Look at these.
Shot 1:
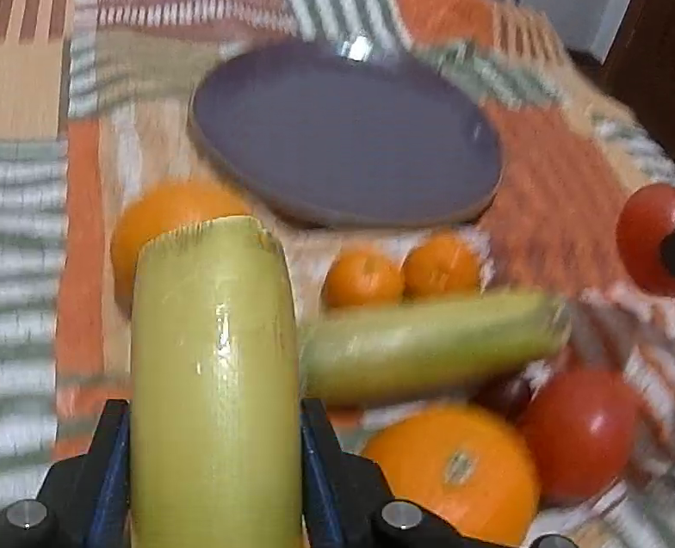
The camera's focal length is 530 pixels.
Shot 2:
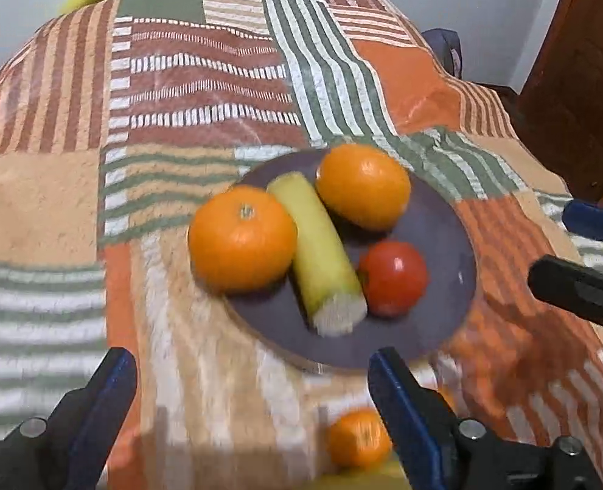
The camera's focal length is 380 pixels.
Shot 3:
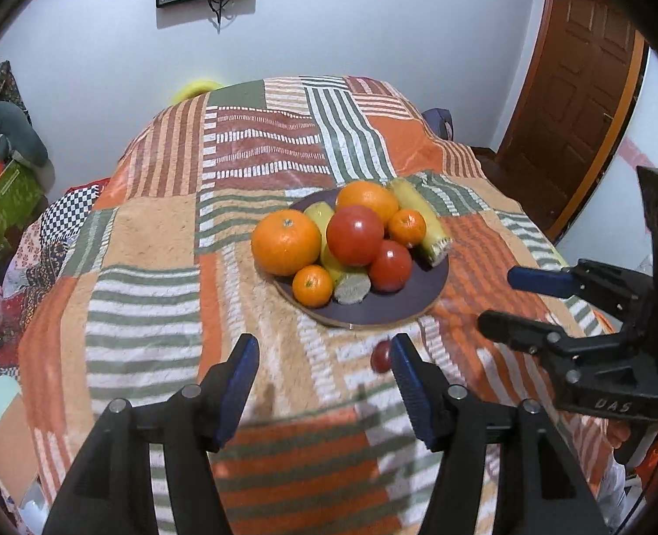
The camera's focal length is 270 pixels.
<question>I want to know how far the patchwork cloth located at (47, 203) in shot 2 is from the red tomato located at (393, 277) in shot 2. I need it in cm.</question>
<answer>26.7</answer>
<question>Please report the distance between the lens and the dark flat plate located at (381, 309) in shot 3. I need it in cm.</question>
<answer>24.1</answer>
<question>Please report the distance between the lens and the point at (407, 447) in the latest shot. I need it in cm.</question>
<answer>16.2</answer>
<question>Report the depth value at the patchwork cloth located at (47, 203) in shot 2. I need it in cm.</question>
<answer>25.2</answer>
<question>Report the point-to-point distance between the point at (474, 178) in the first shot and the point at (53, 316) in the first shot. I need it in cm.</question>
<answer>24.0</answer>
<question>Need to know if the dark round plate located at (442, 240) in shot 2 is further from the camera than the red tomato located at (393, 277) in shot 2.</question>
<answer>yes</answer>
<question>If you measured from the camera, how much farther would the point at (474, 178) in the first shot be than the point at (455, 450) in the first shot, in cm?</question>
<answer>15.4</answer>
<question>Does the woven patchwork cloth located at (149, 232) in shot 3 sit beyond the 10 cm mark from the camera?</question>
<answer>yes</answer>
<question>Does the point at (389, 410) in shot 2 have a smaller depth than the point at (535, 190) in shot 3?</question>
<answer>yes</answer>
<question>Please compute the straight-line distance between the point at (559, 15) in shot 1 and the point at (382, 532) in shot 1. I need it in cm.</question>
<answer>227.5</answer>
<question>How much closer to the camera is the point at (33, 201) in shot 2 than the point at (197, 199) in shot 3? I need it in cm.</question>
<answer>7.7</answer>
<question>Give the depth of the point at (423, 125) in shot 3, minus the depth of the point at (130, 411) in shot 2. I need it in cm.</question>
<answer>31.1</answer>
